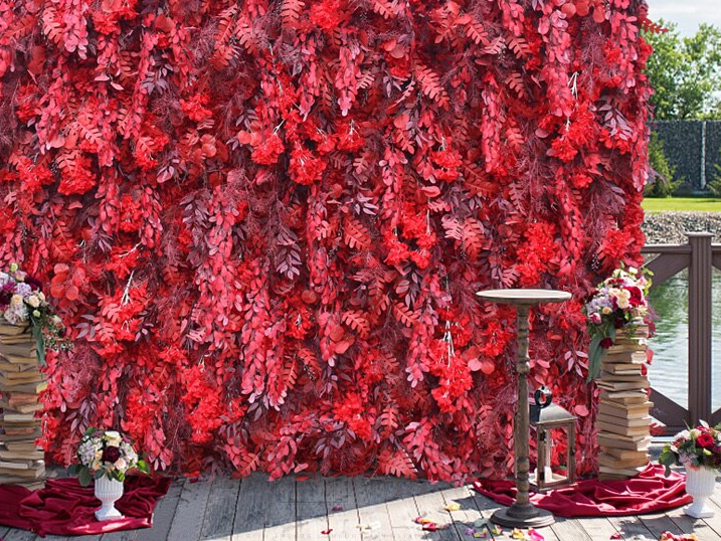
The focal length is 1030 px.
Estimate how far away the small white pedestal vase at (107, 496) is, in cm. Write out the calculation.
Edge pixels: (106, 476), (106, 521)
Physical span ≈ 17.3 cm
Span in the image = 521 − 476 = 45 px
Depth = focal length × physical span / span in the image = 1030 × 17.3 / 45 = 396.0 cm
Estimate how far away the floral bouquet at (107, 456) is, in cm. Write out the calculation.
Edge pixels: (74, 467), (149, 467)
Physical span ≈ 28.3 cm
Span in the image = 149 − 74 = 75 px
Depth = focal length × physical span / span in the image = 1030 × 28.3 / 75 = 388.7 cm
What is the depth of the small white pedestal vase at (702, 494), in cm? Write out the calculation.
Edge pixels: (702, 466), (700, 518)
Physical span ≈ 19.8 cm
Span in the image = √((702 − 700)² + (518 − 466)²) = 52 px
Depth = focal length × physical span / span in the image = 1030 × 19.8 / 52 = 392.2 cm
